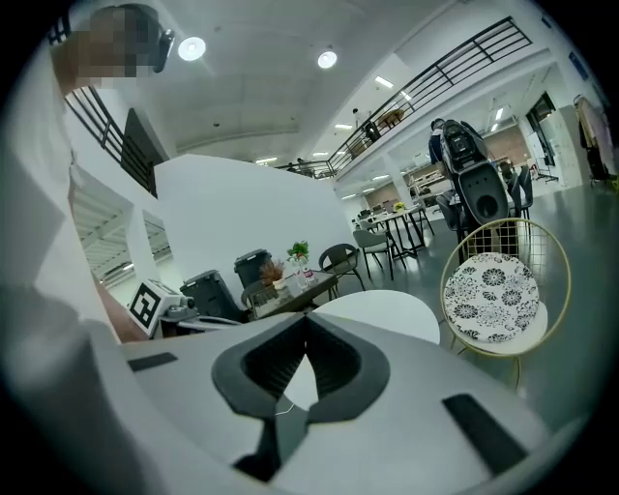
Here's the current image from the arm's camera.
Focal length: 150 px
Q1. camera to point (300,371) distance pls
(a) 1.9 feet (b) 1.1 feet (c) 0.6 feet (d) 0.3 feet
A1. b

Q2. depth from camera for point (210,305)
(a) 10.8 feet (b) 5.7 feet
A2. b

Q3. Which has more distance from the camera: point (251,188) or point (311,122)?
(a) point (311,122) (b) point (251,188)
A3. a

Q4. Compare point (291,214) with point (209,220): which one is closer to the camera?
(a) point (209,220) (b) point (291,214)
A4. a

